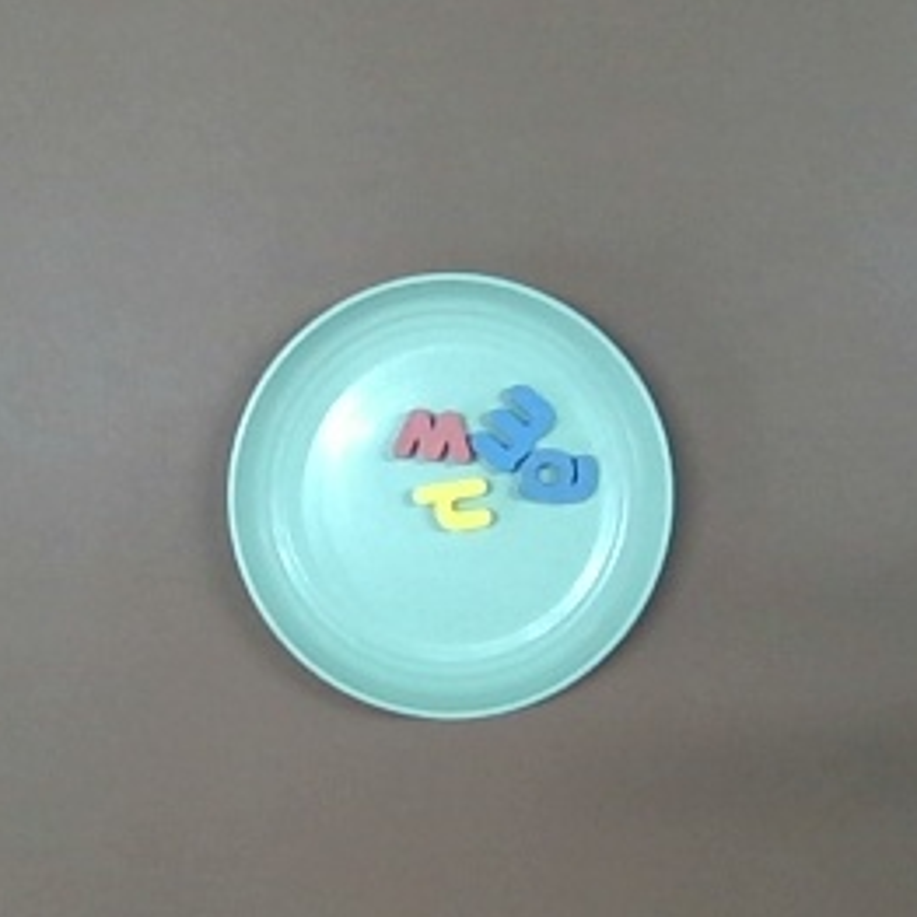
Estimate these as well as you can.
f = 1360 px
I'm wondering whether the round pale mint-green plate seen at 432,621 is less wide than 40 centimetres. Yes
